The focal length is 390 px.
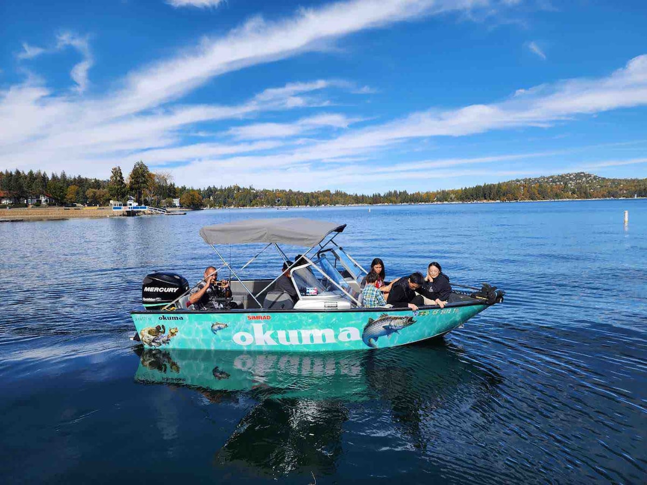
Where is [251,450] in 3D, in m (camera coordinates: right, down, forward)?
(-1.07, 3.08, 5.80)

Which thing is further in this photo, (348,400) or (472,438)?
(348,400)

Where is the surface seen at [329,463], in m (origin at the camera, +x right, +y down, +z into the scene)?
(0.09, 3.10, 5.49)

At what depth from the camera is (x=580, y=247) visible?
1101 inches

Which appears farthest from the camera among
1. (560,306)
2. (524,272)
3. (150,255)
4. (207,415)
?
(150,255)

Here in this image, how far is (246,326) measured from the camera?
8.82 metres

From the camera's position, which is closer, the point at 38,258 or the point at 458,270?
the point at 458,270

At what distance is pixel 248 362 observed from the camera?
350 inches

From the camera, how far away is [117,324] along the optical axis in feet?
39.6

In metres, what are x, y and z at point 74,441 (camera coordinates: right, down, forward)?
(-3.86, 3.08, 6.05)

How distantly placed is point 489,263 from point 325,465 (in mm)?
19553

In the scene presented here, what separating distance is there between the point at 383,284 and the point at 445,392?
3.44 m

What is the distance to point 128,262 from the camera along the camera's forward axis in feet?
84.0

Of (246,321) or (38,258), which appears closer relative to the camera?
(246,321)

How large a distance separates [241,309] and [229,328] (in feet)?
1.86

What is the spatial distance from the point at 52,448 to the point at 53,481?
0.85 m

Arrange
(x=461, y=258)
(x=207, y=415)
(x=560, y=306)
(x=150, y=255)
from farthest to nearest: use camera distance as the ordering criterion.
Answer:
(x=150, y=255) > (x=461, y=258) > (x=560, y=306) > (x=207, y=415)

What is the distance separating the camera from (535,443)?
579 cm

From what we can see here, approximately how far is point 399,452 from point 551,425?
8.39 ft

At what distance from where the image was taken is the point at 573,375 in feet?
26.0

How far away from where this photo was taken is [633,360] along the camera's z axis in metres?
8.56

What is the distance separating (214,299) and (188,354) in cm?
147

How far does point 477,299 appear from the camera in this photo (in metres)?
8.93
